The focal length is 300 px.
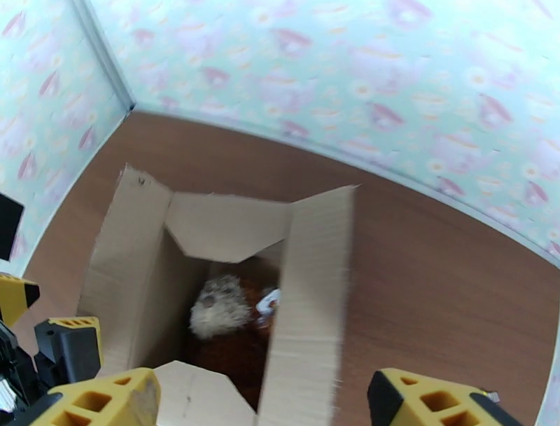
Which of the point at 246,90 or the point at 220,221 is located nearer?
the point at 220,221

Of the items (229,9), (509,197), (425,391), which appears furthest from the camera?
(509,197)

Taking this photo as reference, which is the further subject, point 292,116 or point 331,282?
point 292,116

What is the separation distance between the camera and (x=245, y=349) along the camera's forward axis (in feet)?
0.988

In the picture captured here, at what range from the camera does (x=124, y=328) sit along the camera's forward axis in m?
0.232

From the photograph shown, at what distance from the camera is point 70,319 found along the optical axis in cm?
17.1

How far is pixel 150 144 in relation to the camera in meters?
0.570

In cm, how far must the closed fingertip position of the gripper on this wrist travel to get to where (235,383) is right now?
22.8

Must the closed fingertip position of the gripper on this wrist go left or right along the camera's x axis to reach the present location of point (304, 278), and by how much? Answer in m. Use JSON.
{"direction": "right", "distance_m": 0.027}

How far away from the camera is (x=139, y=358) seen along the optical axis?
0.239 meters

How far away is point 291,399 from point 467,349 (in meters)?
0.322

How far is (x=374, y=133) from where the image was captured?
18.18 inches

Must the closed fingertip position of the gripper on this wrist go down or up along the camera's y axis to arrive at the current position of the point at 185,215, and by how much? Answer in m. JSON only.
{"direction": "up", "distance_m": 0.067}

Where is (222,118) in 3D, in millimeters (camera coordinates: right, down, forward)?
(-102, -253, 603)

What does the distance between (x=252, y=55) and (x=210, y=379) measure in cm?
47.0

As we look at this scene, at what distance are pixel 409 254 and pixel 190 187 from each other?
0.387 m

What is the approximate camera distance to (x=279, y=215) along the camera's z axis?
275 millimetres

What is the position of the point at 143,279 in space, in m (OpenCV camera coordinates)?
(-0.119, 0.042, 0.258)

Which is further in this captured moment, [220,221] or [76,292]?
[76,292]

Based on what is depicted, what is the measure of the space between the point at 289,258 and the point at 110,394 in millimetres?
201

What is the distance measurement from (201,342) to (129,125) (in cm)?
55.0

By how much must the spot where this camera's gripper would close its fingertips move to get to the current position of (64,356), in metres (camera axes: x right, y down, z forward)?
(-0.139, 0.032, 0.055)

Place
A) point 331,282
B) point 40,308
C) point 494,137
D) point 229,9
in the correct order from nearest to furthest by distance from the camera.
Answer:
point 331,282 → point 494,137 → point 229,9 → point 40,308

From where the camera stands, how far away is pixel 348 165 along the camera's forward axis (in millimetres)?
501

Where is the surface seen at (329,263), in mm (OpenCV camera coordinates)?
(48, 24, 235)

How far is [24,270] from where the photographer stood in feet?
1.540

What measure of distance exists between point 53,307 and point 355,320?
1.739 feet
